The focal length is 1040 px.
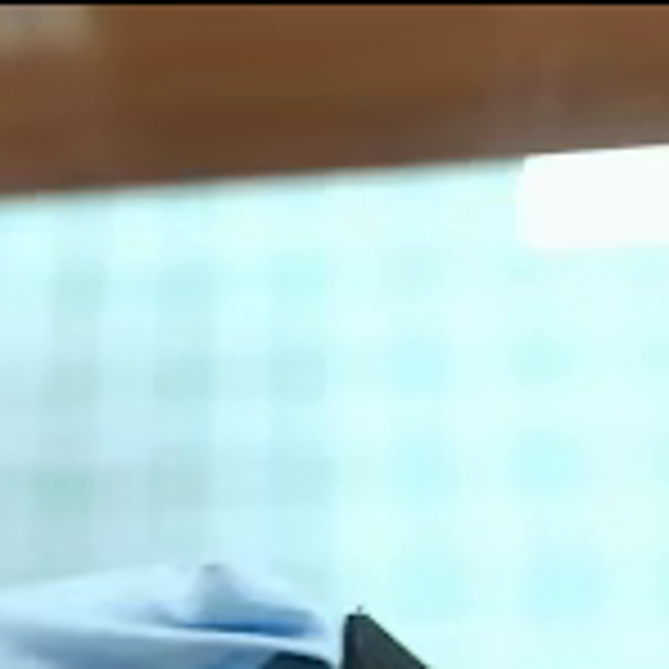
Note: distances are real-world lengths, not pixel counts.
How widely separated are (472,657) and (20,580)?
288 mm

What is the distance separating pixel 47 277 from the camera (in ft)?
2.493

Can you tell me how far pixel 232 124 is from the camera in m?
0.809

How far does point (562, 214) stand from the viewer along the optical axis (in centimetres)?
74.6

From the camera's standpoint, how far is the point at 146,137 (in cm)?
81.1

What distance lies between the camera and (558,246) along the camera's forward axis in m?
0.734

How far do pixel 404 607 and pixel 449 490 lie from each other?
82 millimetres

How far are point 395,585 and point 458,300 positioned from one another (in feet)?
0.678

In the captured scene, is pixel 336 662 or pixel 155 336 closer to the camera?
pixel 336 662

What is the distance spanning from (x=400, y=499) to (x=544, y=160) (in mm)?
281

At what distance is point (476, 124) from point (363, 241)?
12.9 centimetres

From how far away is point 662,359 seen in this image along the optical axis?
686 mm

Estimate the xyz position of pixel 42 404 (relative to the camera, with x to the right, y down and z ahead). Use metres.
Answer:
(-0.199, 0.048, 0.706)

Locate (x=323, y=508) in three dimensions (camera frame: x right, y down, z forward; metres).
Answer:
(-0.007, 0.111, 0.652)

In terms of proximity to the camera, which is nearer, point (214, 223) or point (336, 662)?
point (336, 662)

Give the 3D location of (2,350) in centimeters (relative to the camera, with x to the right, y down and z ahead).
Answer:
(-23.4, 1.1, 73.1)

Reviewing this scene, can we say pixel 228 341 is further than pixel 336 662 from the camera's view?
Yes

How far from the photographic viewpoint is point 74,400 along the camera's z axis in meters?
0.706

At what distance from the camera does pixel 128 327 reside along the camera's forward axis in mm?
732

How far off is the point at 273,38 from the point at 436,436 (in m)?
0.359

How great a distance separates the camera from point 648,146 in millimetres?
767
